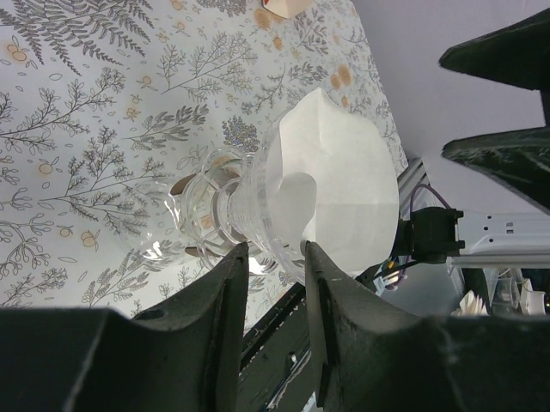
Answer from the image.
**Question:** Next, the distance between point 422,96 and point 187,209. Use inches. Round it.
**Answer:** 25 inches

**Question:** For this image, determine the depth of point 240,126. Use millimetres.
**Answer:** 429 millimetres

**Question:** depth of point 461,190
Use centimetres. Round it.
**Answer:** 81 centimetres

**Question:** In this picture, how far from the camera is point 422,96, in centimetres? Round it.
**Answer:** 75 centimetres

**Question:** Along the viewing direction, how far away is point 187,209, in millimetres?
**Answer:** 357 millimetres

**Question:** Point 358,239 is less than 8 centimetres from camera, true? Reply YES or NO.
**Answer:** NO

